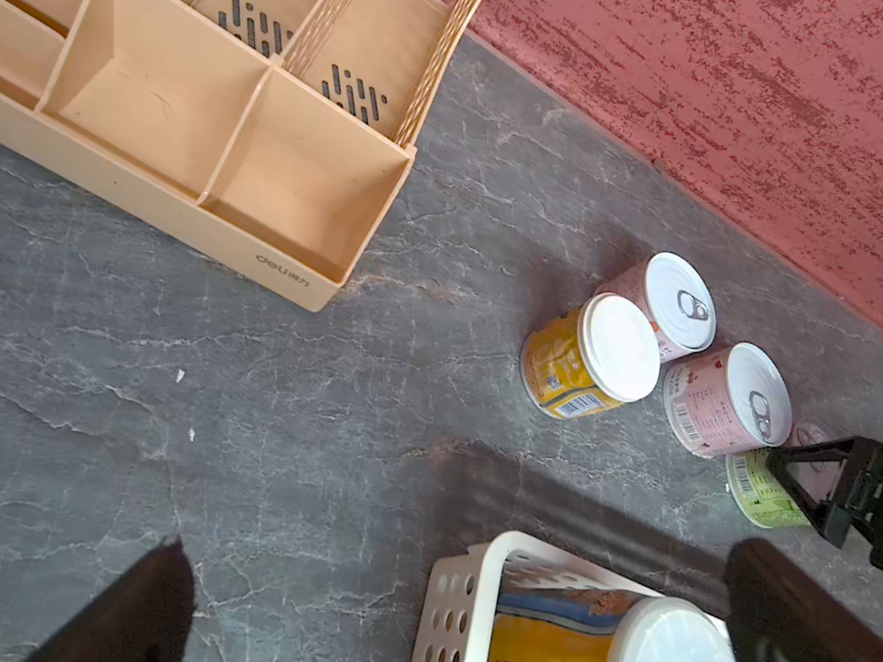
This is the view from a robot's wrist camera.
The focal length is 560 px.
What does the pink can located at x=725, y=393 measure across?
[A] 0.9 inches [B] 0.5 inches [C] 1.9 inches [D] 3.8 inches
D
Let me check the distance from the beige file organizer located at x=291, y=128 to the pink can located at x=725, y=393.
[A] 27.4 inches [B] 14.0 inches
B
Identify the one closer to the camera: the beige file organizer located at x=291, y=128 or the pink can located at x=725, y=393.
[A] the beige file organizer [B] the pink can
A
